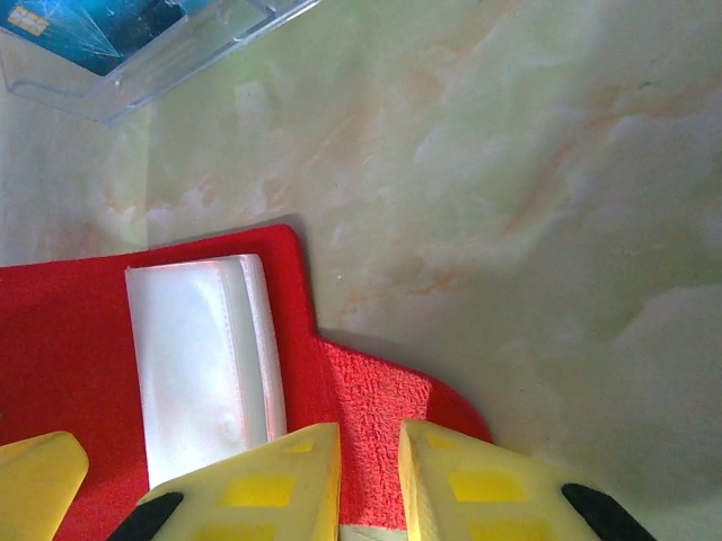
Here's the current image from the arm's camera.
Question: Estimate how far from the lens the surface at <519, 331> is. [millimeters]
Answer: 83

Question: Give the depth of the surface at <255, 464> relative to the camera. [millimeters]
Answer: 72

Question: Can you tell if the surface at <35, 202> is closer to the camera than the surface at <201, 65>?
Answer: no

Question: If I drew a straight line from the surface at <255, 464> to the surface at <201, 65>, how long would it be (millimeters)?
Answer: 117

Question: Work out how far the surface at <519, 331> is from the surface at <56, 508>. [millimeters]
Answer: 138

Question: If I drew a straight line from the surface at <35, 202> to the surface at <315, 175>, how long would it be (millimeters)?
Answer: 193

Question: Guess how far the surface at <193, 44> is from the lens. [millimeters]
Answer: 135

